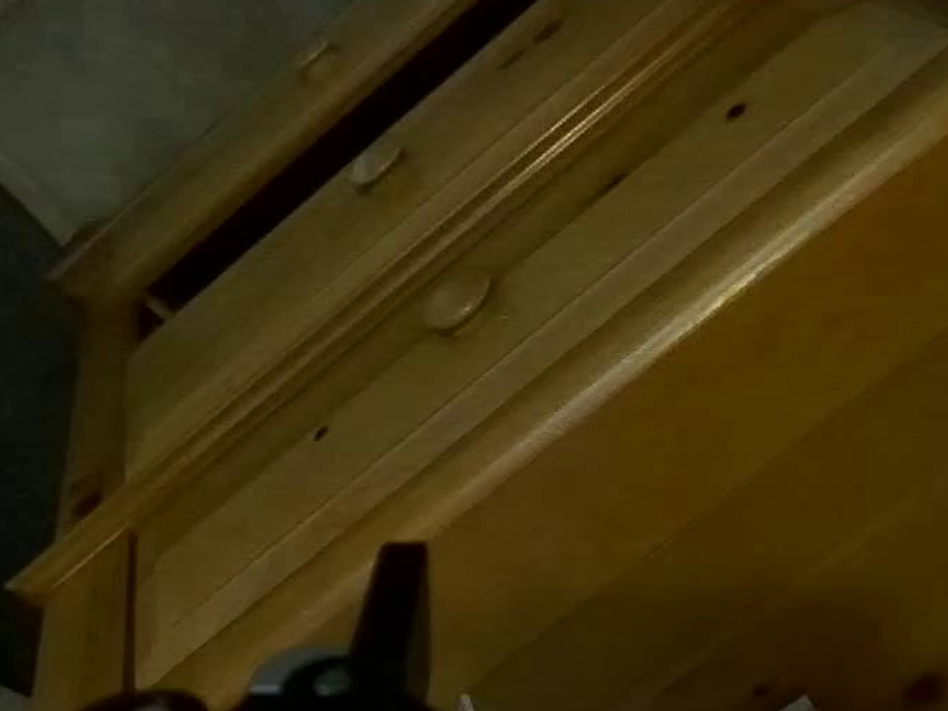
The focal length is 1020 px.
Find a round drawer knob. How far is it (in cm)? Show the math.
Location: (455, 299)
Opposite edges: (428, 328), (482, 273)
Size in the image = √((482 − 428)² + (328 − 273)²) = 77 px
Real size ≈ 4.2 cm
Depth = focal length × real size ÷ size in the image = 1020 × 4.2 ÷ 77 = 55.6 cm
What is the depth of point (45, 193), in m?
1.113
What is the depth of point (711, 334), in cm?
39.6
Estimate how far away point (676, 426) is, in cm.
41.2
